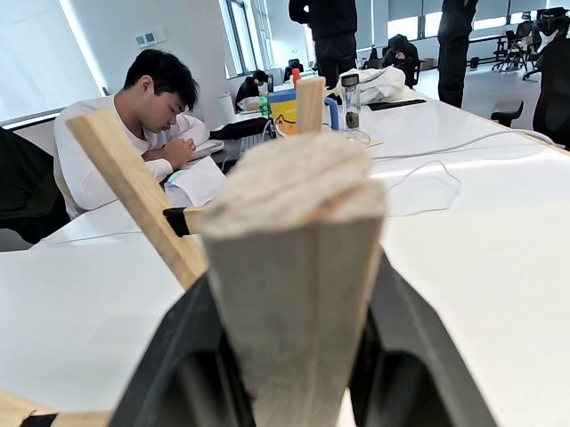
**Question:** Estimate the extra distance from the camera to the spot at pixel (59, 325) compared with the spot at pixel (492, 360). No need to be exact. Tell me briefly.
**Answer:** 140mm behind.

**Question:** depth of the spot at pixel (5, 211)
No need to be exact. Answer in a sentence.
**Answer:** The camera is 1013mm from the spot at pixel (5, 211).

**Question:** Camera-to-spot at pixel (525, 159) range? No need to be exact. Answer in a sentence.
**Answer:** Its depth is about 557mm.

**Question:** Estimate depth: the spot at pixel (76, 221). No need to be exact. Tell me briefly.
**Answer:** 710mm.

